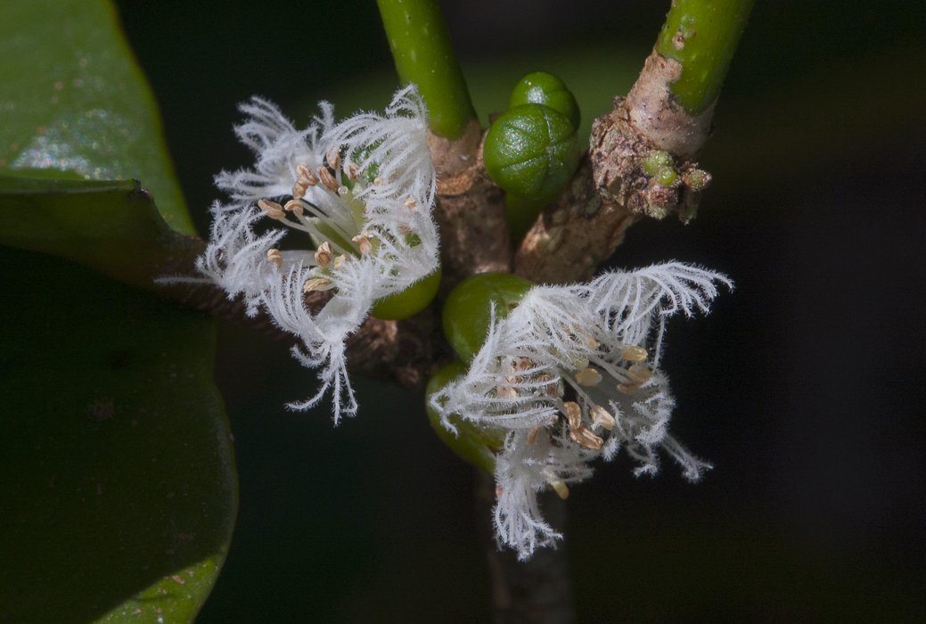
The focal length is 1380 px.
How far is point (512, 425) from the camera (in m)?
0.05
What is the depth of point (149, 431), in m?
0.06
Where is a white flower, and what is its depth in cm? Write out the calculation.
Location: (331, 225)
Edge pixels: (289, 406), (403, 89)
Apparent size = √((403 − 289)² + (406 − 89)²) = 337 px
Actual size ≈ 1.4 cm
Distance = focal length × actual size ÷ apparent size = 1380 × 1.4 ÷ 337 = 5.7 cm
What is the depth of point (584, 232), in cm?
5.6
